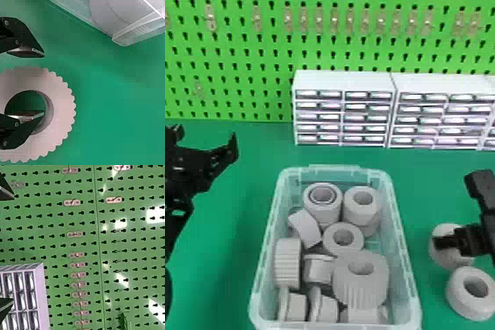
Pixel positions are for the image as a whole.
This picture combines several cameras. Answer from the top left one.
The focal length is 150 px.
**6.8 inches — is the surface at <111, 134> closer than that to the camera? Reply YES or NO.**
NO

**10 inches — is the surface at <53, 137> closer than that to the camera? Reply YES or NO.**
YES

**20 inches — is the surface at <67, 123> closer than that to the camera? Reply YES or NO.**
YES

